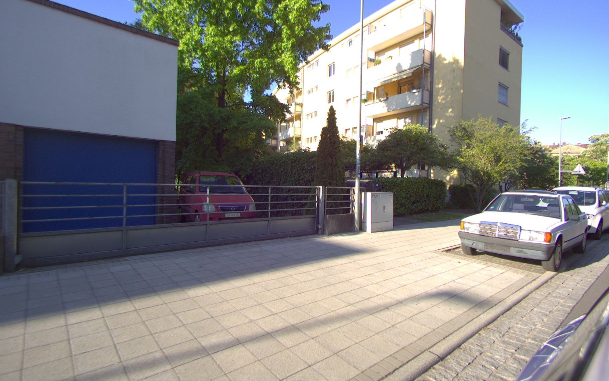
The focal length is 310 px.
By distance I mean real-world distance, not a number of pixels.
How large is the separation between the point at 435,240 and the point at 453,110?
16.6 metres

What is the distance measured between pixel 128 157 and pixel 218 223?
3.45 meters

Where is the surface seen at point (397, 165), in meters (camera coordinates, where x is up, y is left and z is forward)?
(1.10, -5.18, 16.85)

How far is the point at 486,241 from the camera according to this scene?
6139mm

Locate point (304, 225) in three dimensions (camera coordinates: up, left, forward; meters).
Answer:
(-0.96, -0.10, 8.13)

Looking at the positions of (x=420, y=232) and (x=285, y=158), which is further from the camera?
(x=285, y=158)

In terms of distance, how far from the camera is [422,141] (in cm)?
1356

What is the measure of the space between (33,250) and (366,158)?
39.3 ft

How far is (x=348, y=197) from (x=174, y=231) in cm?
542

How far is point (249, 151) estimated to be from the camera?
44.9ft

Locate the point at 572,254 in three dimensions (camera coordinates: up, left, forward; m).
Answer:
(-1.44, -6.03, 6.97)

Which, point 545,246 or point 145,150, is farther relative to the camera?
point 145,150

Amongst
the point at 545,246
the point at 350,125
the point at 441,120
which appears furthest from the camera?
the point at 350,125

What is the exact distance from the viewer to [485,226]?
7043 millimetres

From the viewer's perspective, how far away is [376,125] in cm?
2696

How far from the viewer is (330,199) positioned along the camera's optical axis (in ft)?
29.3

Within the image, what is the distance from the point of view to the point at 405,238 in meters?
7.81

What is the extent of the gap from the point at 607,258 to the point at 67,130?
487 inches

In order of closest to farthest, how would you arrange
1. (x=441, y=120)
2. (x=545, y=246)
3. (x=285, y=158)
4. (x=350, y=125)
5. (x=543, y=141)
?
(x=545, y=246)
(x=285, y=158)
(x=441, y=120)
(x=350, y=125)
(x=543, y=141)

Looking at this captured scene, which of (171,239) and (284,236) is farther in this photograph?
(284,236)

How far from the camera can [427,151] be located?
1353 cm

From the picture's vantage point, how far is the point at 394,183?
13127mm

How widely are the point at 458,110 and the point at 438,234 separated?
15530mm
